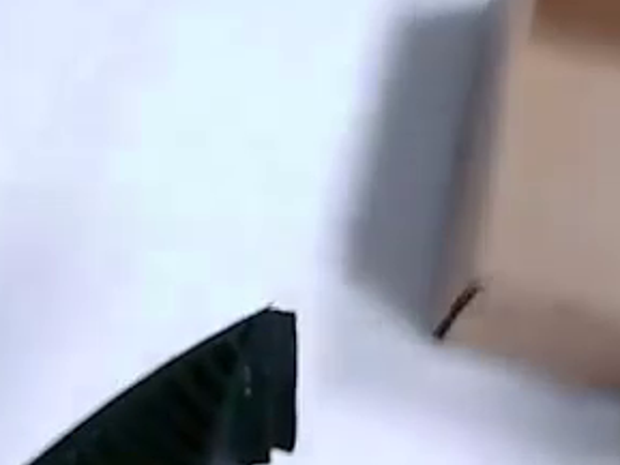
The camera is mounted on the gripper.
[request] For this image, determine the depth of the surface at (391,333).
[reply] The surface at (391,333) sits about 291 mm away.
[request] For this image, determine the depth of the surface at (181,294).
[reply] The surface at (181,294) sits about 288 mm away.
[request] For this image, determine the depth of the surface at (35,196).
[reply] The surface at (35,196) sits about 298 mm away.
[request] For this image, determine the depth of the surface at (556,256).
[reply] The surface at (556,256) sits about 308 mm away.
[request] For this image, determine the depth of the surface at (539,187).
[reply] The surface at (539,187) sits about 320 mm away.
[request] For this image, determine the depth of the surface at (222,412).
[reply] The surface at (222,412) sits about 111 mm away.
